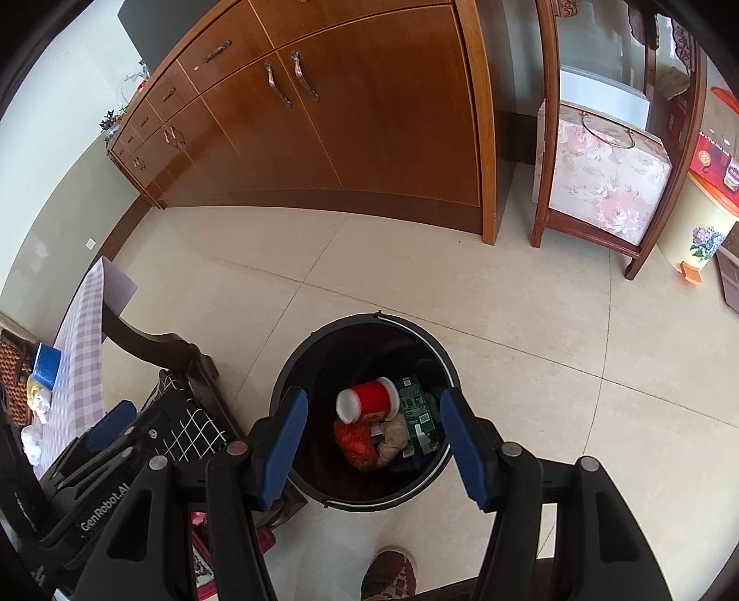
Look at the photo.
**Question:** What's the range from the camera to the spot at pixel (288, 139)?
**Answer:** 63.0 centimetres

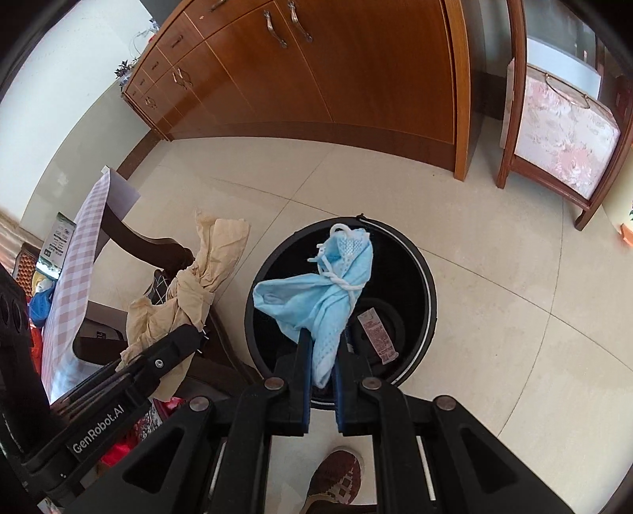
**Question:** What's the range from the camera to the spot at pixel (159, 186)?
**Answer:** 128.9 centimetres

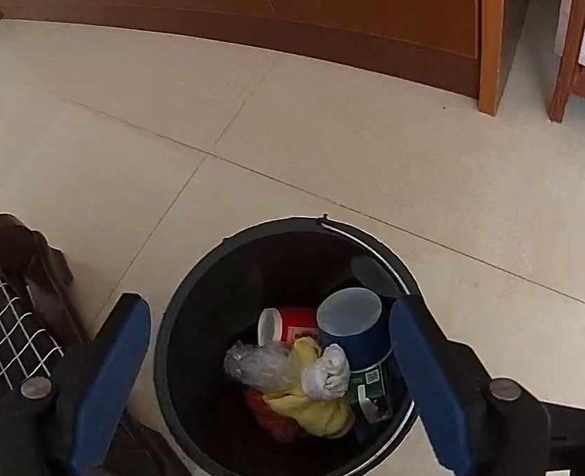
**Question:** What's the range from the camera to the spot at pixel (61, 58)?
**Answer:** 116.3 centimetres

